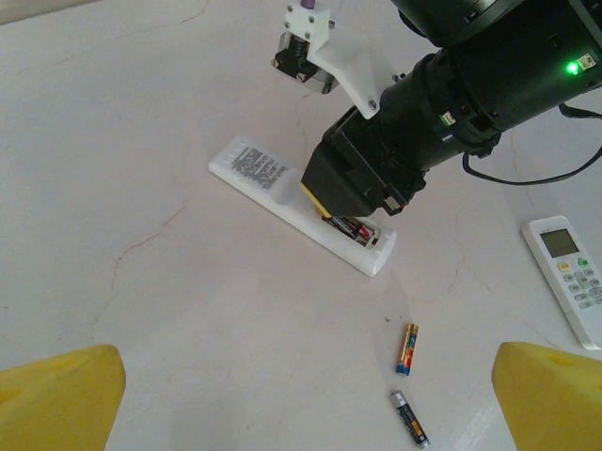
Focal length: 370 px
### Is the separation between the point at x=215, y=101 and the camera under 0.2 metres? True or false?
false

### I wonder if the point at x=79, y=367 is further away from the camera than the point at x=514, y=304. True or false?
false

### the depth at the pale marbled counter at x=141, y=141, in meters? Just the number.
0.350

### What's nearer the camera in this picture, the point at x=294, y=95 or the point at x=419, y=409?
point at x=419, y=409

### what is distance of the point at x=499, y=412 to the camera
[meters] Just the number.
0.303

### Is the point at x=156, y=75 at less than 0.6 metres from the camera? True or false?
true

### How far are the pale marbled counter at x=141, y=141 and the point at x=156, y=75 from each other, in meters? Just the number.
0.087

